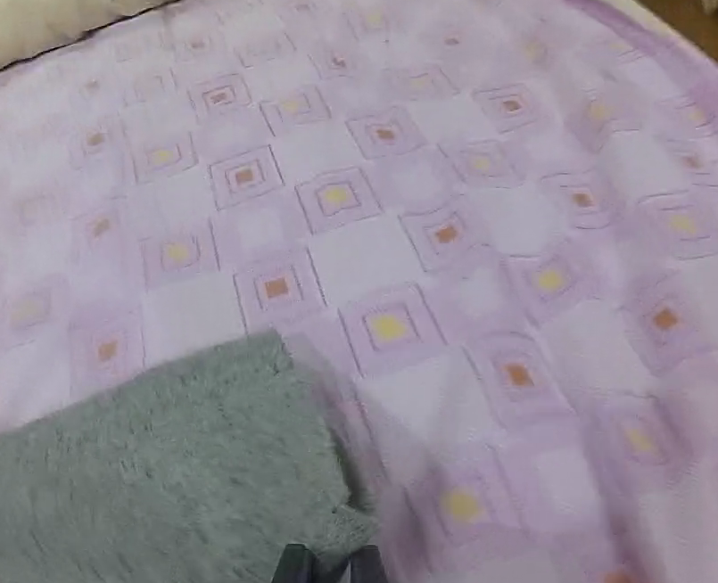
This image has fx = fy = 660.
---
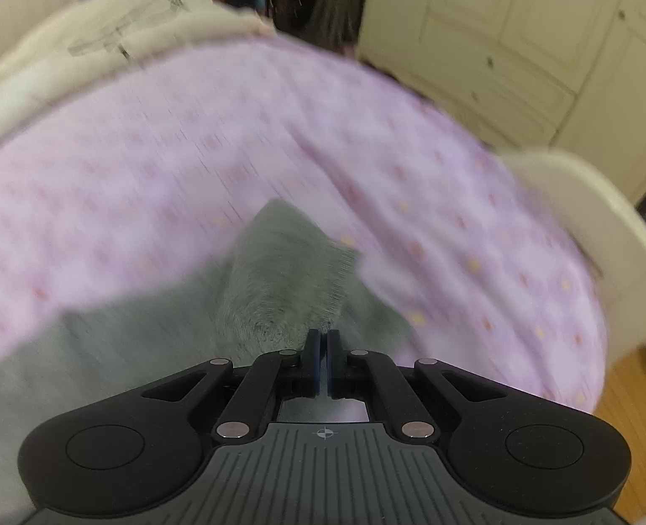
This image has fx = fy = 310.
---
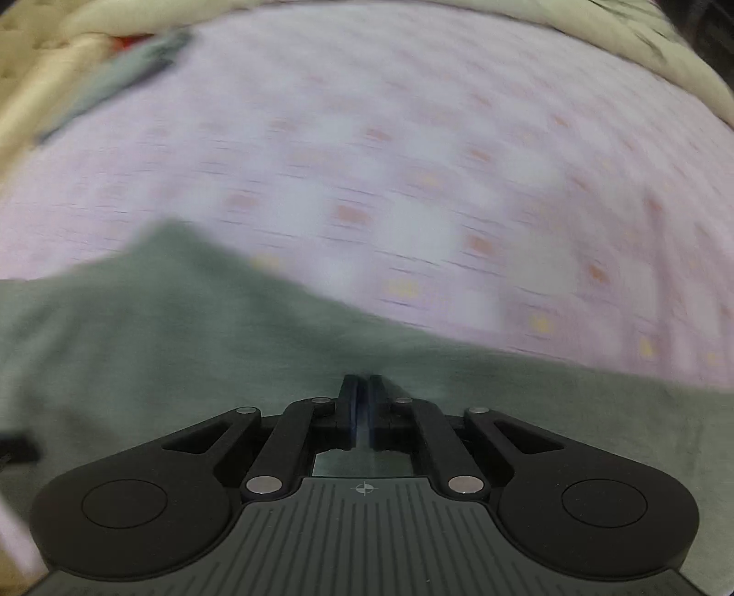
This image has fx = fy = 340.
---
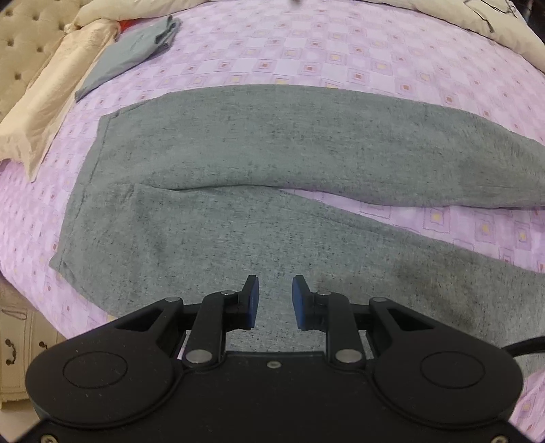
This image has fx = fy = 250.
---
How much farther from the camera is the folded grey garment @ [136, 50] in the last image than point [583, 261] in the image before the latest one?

223 mm

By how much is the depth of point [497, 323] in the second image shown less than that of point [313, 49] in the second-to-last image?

120 mm

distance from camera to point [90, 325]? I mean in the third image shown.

173 mm

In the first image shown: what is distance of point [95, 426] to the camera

186 mm

